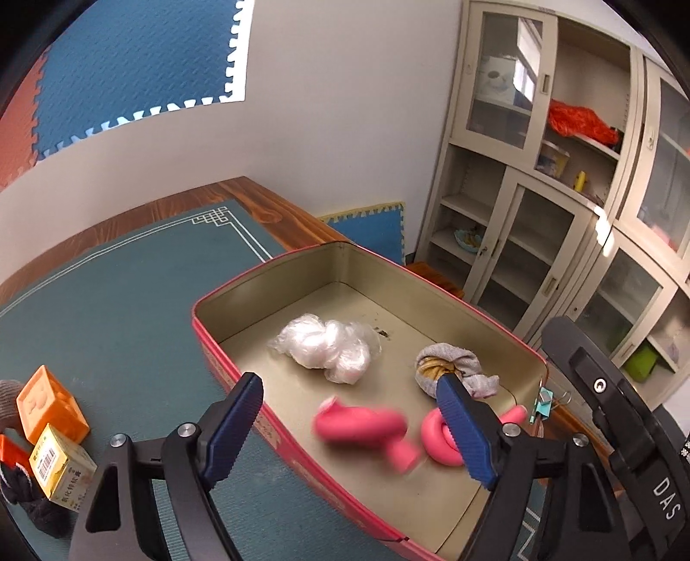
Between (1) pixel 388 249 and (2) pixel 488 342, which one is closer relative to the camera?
(2) pixel 488 342

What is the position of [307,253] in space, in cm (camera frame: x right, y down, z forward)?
(-4.1, -4.9, 25.5)

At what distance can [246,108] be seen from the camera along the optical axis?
1.696 ft

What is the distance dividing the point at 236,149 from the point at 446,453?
76.2cm

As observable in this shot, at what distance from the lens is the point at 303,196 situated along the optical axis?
0.814 meters

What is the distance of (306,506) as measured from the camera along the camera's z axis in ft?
0.443

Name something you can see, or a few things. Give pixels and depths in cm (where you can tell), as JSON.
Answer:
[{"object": "knotted pink foam roller", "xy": [362, 430], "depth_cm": 14.2}, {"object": "red tin box", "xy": [224, 376], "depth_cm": 16.0}, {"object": "grey sock ball", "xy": [451, 371]}, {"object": "clear plastic wad", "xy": [326, 348]}]

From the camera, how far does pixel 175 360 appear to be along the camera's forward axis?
202 millimetres

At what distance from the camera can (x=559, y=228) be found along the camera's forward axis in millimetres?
1049

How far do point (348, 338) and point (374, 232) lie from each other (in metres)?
0.954

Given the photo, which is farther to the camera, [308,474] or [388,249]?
[388,249]

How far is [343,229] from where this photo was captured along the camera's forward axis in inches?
38.87

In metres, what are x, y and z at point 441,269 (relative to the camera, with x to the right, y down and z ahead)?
(0.584, -0.217, 1.595)

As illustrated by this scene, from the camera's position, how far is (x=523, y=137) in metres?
0.789

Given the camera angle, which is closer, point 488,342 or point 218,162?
point 488,342

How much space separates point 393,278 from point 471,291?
3.902 ft

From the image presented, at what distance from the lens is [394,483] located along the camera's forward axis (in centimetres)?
15.1

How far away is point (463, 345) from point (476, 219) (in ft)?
3.898
